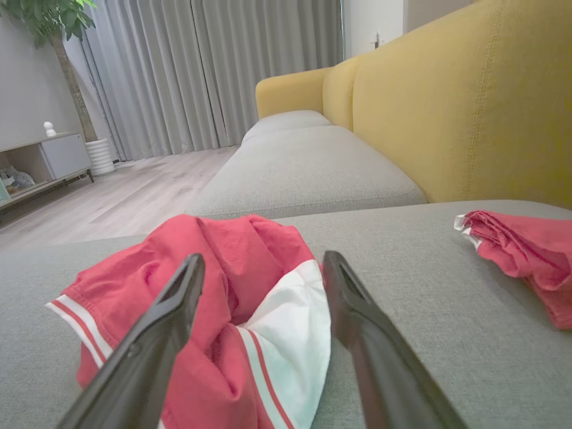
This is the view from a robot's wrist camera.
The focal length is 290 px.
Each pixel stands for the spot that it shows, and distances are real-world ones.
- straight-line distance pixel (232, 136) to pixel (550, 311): 371.4 centimeters
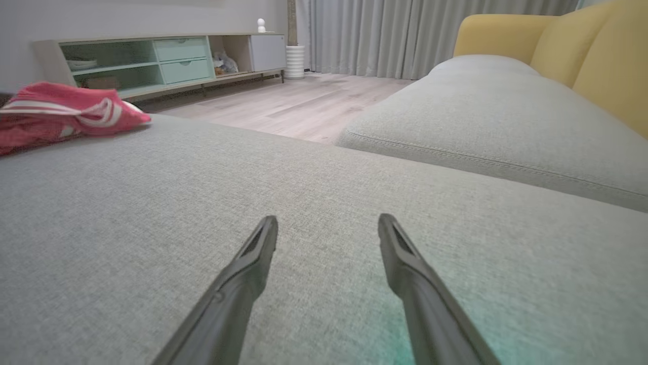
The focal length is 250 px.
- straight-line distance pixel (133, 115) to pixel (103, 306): 30.1 centimeters
